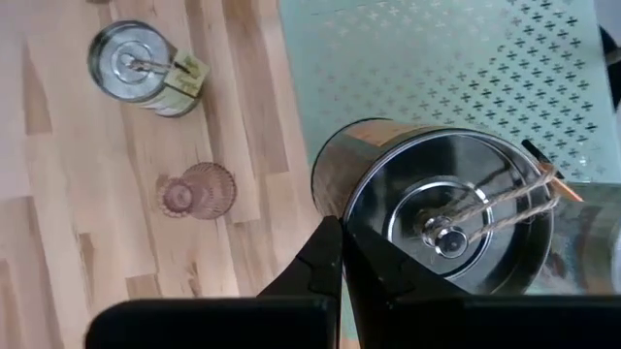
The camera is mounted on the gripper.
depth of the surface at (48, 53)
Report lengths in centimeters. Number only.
37.7
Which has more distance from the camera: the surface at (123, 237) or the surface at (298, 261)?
surface at (123, 237)
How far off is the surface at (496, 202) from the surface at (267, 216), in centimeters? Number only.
29.6
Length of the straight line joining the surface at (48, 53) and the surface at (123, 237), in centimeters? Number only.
24.0
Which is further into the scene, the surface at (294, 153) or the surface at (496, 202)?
surface at (294, 153)
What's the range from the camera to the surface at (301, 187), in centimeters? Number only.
38.4
